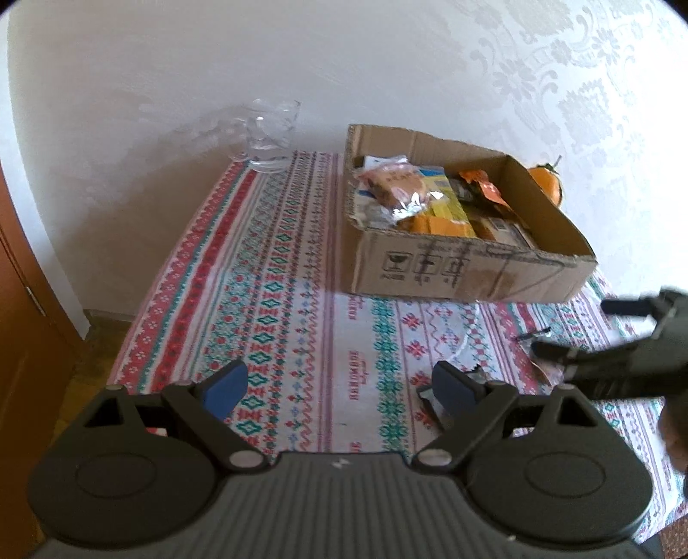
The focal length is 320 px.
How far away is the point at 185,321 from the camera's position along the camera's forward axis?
0.764ft

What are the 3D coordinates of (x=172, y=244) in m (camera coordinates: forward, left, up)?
(0.593, 0.347, 0.092)

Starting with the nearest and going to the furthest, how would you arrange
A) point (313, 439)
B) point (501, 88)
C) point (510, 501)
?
1. point (510, 501)
2. point (313, 439)
3. point (501, 88)

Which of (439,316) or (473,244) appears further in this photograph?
(439,316)

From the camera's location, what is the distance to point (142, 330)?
221 millimetres

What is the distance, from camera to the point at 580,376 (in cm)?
13.5

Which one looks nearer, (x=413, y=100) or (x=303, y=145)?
(x=413, y=100)

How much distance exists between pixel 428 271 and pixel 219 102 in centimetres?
40.8

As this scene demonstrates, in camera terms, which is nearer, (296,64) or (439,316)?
(439,316)

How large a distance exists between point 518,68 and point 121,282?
94.3cm

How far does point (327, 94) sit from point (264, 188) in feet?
0.585

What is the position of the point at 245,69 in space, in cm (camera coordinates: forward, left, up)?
(37.7, 14.0, 32.2)

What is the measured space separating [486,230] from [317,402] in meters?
0.255

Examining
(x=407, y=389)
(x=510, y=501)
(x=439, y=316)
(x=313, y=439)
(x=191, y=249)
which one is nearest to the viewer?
(x=510, y=501)

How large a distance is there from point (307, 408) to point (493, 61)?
1.714 feet

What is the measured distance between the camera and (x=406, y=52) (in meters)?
0.363

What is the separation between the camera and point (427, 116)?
0.433m

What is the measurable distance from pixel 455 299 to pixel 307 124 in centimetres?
34.8

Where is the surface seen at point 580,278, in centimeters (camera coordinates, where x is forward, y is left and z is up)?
(25.1, -23.6, 1.0)

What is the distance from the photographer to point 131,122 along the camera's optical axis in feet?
1.341

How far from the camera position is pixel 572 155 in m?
0.451

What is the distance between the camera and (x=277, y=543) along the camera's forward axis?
36 mm

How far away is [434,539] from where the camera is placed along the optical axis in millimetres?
36
